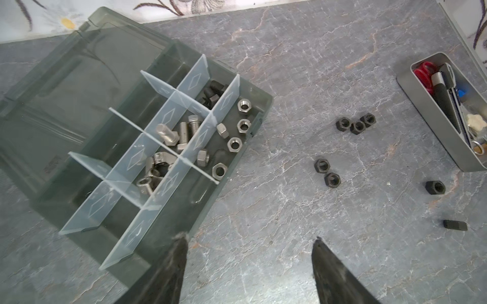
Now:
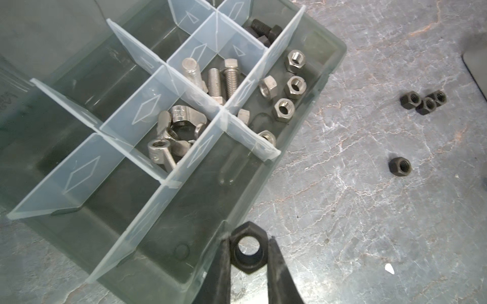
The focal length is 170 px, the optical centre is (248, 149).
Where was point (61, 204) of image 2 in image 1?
[87, 224]
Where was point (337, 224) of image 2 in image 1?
[280, 229]
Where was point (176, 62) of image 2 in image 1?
[153, 127]
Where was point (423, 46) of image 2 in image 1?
[359, 75]
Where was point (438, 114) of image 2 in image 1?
[372, 132]
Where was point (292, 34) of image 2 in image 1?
[238, 89]
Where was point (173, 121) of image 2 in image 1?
[155, 163]
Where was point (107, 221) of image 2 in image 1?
[115, 234]
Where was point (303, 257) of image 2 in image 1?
[252, 255]
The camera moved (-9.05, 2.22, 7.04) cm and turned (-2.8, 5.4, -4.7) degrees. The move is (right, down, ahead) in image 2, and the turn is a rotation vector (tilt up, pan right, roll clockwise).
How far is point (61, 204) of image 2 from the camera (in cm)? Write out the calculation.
Match in image 1: (87, 224)
Lens distortion: small
Without the rotation = (87, 224) rotated by (2.8, -5.4, 4.7) degrees = (51, 206)
Disparity in x = 51 − 61 = -10 px
Pixels from centre = 51 − 248 = -197 px
Depth = (focal length × move right − pixels from centre × move ahead) ÷ disparity = (170 × (-9.05) − (-197) × 7.04) ÷ (-10) = (-1538.5 − (-1386.88)) ÷ (-10) = -151.62 ÷ (-10) = 15.2 cm
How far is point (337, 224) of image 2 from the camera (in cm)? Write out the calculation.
Match in image 1: (280, 229)
Lens distortion: small, but non-square pixels can throw off triangulation
Estimated depth ≈ 20.0 cm
